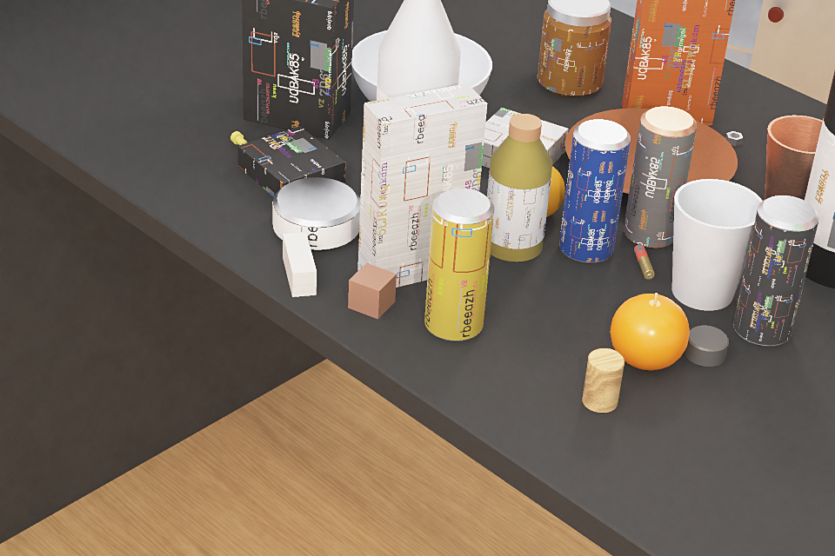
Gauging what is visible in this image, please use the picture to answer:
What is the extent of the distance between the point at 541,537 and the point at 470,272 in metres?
1.126

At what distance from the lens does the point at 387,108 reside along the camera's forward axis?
1.401 meters

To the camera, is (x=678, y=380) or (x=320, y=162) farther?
(x=320, y=162)

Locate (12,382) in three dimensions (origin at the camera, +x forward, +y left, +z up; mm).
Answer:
(2226, 561, -145)

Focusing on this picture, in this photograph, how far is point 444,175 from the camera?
1.443 m

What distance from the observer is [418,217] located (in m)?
1.458

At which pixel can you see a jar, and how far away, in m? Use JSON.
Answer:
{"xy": [574, 46], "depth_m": 1.761}

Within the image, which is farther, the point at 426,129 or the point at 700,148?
the point at 700,148

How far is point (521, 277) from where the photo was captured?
4.982ft

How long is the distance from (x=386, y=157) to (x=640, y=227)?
0.292m

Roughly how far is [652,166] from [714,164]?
19.0 cm

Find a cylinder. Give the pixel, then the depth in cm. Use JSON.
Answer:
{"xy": [706, 346], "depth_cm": 141.5}

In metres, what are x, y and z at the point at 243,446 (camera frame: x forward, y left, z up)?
(2.559, 0.276, -0.268)

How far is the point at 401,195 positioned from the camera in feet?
4.703

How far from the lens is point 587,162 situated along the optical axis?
1.475 m

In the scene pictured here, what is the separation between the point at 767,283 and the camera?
1.409 meters

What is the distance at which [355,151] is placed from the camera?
66.40 inches

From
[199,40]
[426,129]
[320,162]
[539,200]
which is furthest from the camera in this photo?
[199,40]

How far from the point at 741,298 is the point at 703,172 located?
26.8 centimetres
